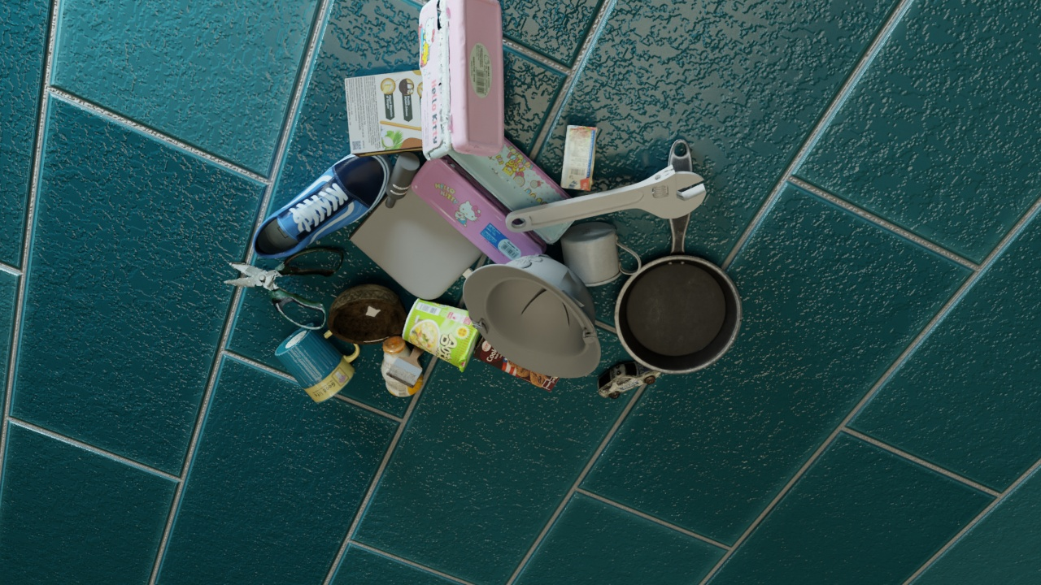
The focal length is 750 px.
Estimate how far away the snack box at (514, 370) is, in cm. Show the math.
Edge pixels: (476, 346), (553, 388)
True size ~ 14.3 cm
Size in the image = sqrt((553 - 476)**2 + (388 - 346)**2) = 88 px
Depth = focal length * true size / size in the image = 750 * 14.3 / 88 = 121.9 cm
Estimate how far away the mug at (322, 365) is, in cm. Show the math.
Edge pixels: (294, 331), (344, 387)
True size ~ 12.2 cm
Size in the image = sqrt((344 - 294)**2 + (387 - 331)**2) = 75 px
Depth = focal length * true size / size in the image = 750 * 12.2 / 75 = 122.0 cm
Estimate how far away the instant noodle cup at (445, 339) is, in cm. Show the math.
Edge pixels: (409, 311), (474, 348)
True size ~ 11.7 cm
Size in the image = sqrt((474 - 409)**2 + (348 - 311)**2) = 75 px
Depth = focal length * true size / size in the image = 750 * 11.7 / 75 = 117.0 cm
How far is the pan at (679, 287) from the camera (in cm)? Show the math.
Edge pixels: (689, 147), (620, 342)
True size ~ 30.5 cm
Size in the image = sqrt((689 - 620)**2 + (342 - 147)**2) = 207 px
Depth = focal length * true size / size in the image = 750 * 30.5 / 207 = 110.5 cm
